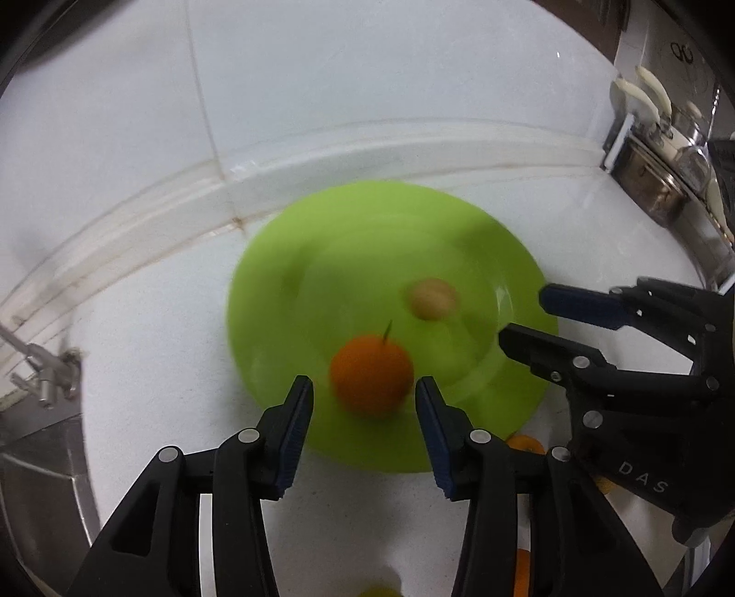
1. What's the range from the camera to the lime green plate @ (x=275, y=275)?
Around 6.9 in.
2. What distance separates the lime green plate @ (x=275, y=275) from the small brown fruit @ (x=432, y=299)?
Around 4.0 in.
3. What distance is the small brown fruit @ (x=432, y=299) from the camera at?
Around 6.7 in.
